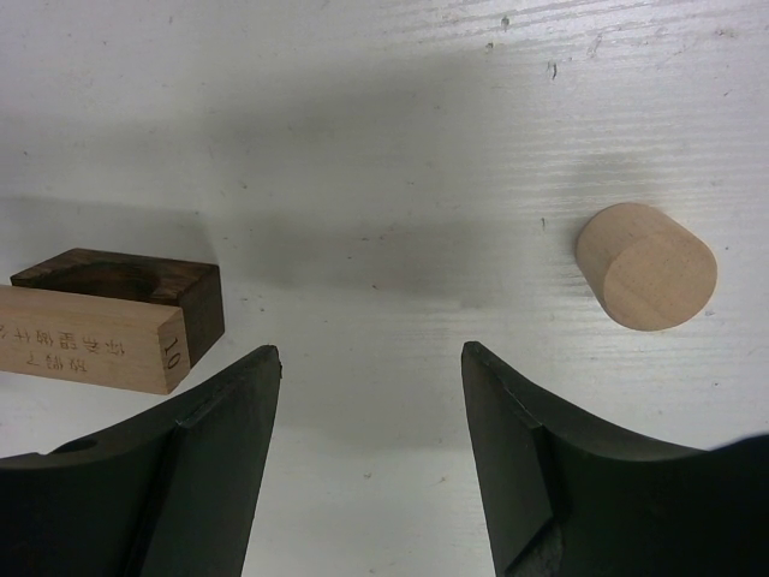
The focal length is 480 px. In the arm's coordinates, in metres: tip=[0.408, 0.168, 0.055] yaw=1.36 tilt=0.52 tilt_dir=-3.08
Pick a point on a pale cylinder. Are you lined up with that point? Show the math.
Pale cylinder: at (650, 271)
Spot straight below the gripper: (382, 321)
Offset right in the image ≈ 0.075 m
Offset up in the image ≈ 0.032 m
Image right, in the arm's axes = (cos(yaw), sin(yaw)) = (cos(1.36), sin(1.36)) = (0.209, 0.978)
Image up, in the arm's axes = (-sin(yaw), cos(yaw)) = (-0.978, 0.209)
Move = offset right × image right + offset up × image up = 0.075 × (0.209, 0.978) + 0.032 × (-0.978, 0.209) = (-0.016, 0.080) m
Goal = tip + move = (0.408, 0.168) + (-0.016, 0.080) = (0.392, 0.248) m
Length of the move = √((-0.016)² + 0.080²) = 0.082 m
Lined up (within 0.02 m)? 0.082 ≥ 0.02, so no
